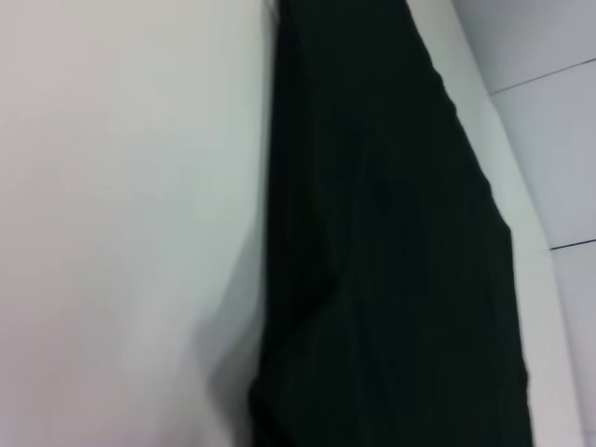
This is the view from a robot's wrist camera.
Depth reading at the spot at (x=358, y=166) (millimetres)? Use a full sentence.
The camera is separated from the spot at (x=358, y=166) by 361 mm.

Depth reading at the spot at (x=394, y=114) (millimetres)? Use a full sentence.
The camera is separated from the spot at (x=394, y=114) by 455 mm.

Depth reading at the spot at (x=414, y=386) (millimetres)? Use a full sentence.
The camera is separated from the spot at (x=414, y=386) by 349 mm.

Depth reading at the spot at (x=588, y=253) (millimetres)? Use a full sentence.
The camera is separated from the spot at (x=588, y=253) by 1104 mm.

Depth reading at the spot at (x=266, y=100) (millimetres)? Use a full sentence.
The camera is separated from the spot at (x=266, y=100) by 287 mm.

